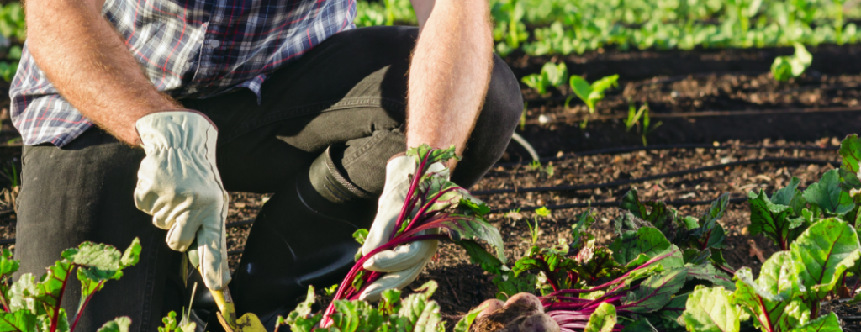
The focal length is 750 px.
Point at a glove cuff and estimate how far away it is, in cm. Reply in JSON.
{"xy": [176, 131], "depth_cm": 88.5}
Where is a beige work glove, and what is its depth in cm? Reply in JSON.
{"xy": [184, 188], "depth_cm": 86.4}
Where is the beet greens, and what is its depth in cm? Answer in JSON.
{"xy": [424, 218], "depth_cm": 87.1}
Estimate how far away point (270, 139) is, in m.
1.163
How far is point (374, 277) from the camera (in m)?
0.877
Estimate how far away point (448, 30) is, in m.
1.029
